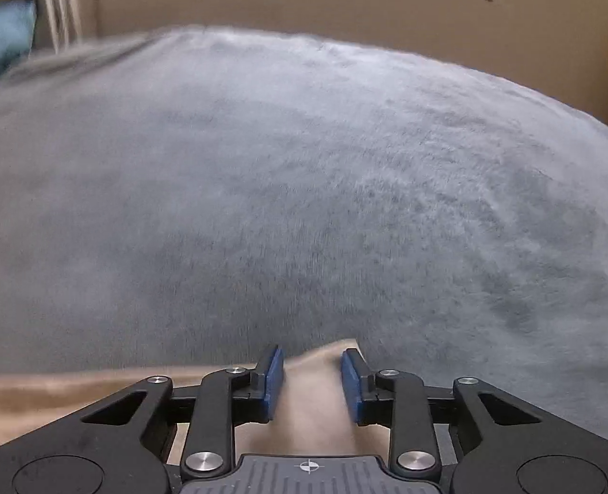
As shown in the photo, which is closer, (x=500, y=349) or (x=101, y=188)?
(x=500, y=349)

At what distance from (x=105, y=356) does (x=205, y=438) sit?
11.5 cm

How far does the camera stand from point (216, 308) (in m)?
0.18

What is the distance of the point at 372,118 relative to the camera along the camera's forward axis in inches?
12.77

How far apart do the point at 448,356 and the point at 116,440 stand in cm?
16.4

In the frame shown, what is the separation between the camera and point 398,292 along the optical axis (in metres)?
0.20

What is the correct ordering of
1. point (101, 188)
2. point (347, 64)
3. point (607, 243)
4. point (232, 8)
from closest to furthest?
point (101, 188) < point (607, 243) < point (347, 64) < point (232, 8)

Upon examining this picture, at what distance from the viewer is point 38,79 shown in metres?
0.35

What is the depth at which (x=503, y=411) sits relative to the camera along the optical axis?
7.3 cm

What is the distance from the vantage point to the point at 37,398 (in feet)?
0.38

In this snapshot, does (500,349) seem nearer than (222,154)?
Yes

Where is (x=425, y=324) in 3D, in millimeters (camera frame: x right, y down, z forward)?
(66, 42, 185)

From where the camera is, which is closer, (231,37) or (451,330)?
(451,330)

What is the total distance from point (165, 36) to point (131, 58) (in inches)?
3.55

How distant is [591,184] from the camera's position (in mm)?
340

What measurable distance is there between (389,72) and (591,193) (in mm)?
297

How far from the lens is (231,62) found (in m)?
0.38

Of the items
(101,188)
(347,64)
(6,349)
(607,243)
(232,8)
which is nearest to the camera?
(6,349)

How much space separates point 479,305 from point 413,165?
133 millimetres

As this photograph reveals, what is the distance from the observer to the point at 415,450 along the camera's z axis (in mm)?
61

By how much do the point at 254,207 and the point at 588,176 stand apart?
1.388ft

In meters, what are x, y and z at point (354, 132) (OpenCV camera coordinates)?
(0.044, -0.100, 0.301)

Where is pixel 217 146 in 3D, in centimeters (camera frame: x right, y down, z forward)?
(-6.7, -7.8, 26.4)
